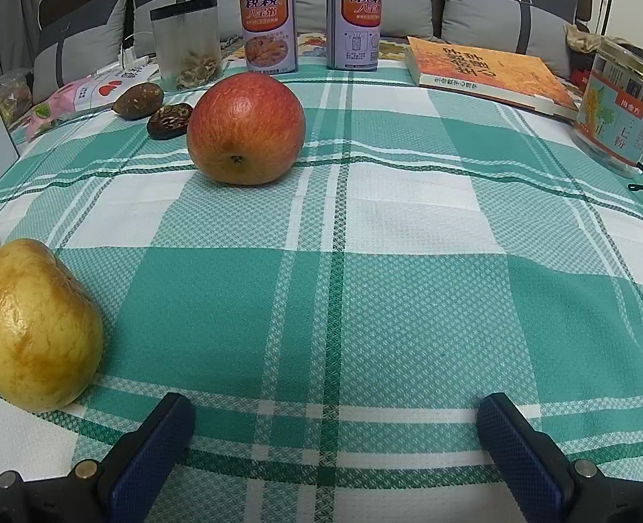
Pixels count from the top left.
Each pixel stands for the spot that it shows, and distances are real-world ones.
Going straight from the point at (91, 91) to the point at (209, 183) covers 353 millimeters.
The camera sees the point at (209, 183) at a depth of 197 millimeters.
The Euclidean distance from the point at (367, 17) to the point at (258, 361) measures 375 millimeters.
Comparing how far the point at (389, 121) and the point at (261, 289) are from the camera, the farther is the point at (389, 121).
